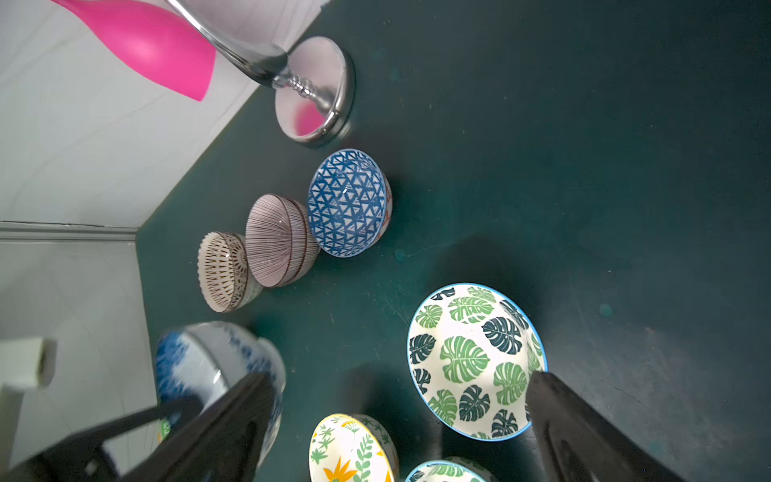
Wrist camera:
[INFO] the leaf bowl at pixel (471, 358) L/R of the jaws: right
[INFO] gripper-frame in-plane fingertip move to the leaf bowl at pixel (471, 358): right by 8cm, then down by 14cm
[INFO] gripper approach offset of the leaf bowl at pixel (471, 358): 14cm
